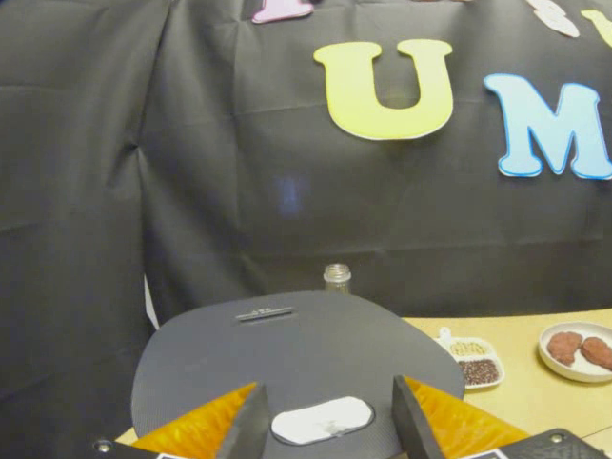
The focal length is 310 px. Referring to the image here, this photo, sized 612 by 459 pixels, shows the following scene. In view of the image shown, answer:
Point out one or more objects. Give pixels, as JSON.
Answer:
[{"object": "white lid button", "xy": [322, 420]}, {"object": "grey rice cooker", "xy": [301, 357]}]

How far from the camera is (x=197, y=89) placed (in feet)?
2.437

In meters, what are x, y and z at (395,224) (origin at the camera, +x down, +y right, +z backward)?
(-0.015, 0.204, -0.672)

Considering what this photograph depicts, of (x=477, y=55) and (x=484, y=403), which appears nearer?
(x=484, y=403)

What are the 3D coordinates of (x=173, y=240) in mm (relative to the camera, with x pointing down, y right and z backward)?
(31, -375, -801)

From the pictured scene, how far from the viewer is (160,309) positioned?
846 millimetres

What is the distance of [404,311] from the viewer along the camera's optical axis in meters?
0.693

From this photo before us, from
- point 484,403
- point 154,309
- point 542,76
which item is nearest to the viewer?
point 484,403

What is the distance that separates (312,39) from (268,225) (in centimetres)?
57.9

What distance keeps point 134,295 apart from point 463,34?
1.204 metres

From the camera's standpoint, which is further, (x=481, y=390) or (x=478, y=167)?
(x=478, y=167)

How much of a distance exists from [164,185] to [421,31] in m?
0.844

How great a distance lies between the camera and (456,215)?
636 millimetres

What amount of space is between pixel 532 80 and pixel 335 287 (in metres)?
0.773

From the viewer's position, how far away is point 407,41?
0.596 m

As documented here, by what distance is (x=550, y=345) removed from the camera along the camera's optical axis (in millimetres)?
370

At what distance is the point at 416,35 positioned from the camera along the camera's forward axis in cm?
59.9

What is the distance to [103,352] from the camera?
604 mm
